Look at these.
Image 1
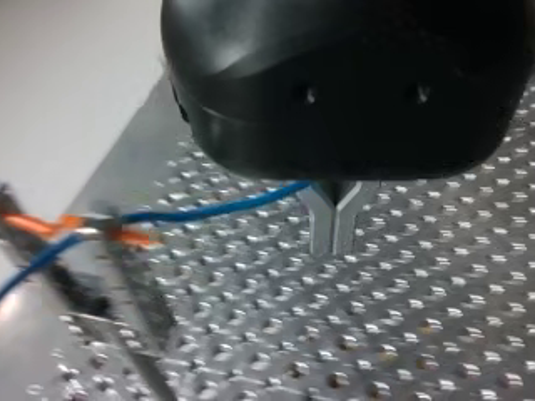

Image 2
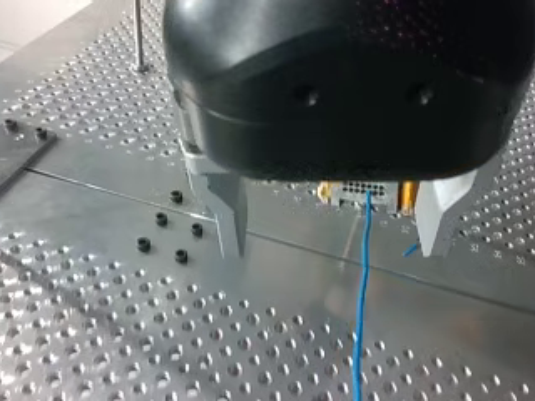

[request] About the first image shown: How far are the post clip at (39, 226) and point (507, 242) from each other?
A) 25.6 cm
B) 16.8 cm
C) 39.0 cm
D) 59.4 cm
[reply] A) 25.6 cm
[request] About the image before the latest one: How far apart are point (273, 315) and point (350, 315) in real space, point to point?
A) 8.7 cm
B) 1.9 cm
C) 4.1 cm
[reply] C) 4.1 cm
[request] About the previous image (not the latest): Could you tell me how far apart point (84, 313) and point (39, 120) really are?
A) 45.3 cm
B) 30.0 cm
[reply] B) 30.0 cm
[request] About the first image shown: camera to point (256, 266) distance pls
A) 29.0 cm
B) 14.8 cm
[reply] A) 29.0 cm
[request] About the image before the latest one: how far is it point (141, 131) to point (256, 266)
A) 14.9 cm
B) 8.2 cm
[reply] A) 14.9 cm
